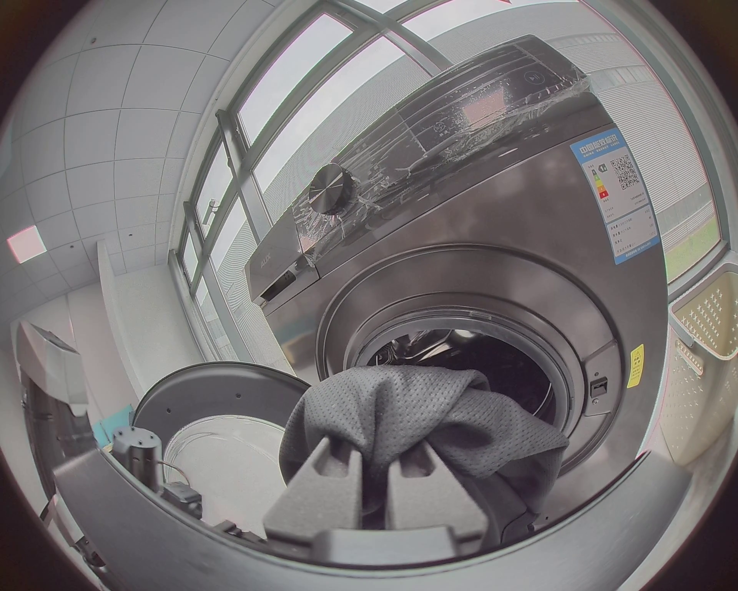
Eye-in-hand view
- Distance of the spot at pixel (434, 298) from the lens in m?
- 0.208 m
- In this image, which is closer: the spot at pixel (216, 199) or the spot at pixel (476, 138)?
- The spot at pixel (476, 138)
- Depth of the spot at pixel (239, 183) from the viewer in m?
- 1.291 m
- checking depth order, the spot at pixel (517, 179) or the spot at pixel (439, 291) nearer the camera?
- The spot at pixel (517, 179)
